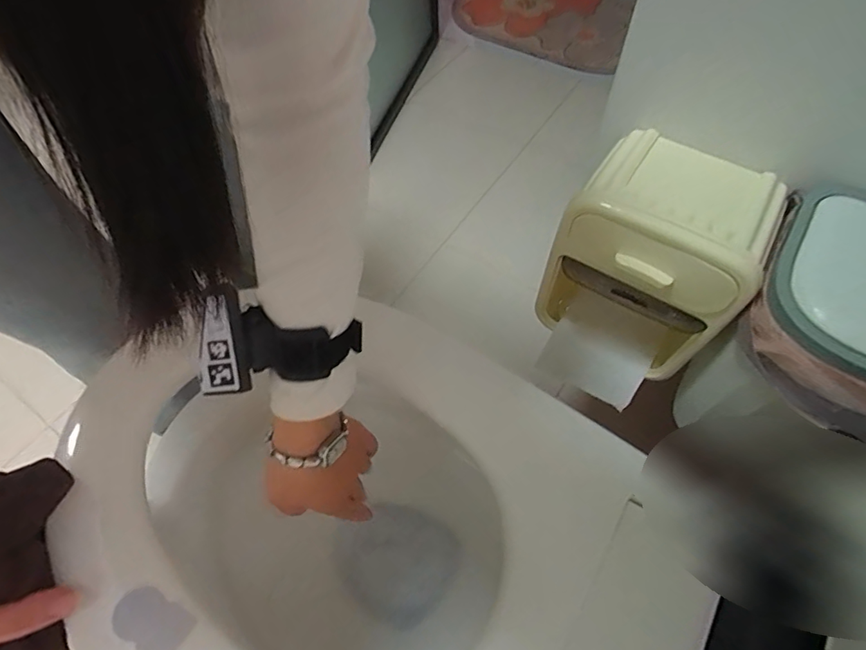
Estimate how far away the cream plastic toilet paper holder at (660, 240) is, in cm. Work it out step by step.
Endpoints: (728, 161), (649, 378)
Real size ~ 22.6 cm
Size in pixels = sqrt((728 - 649)**2 + (378 - 161)**2) = 231 px
Focal length ~ 470 px
Depth = focal length * real size / size in pixels = 470 * 22.6 / 231 = 46.0 cm
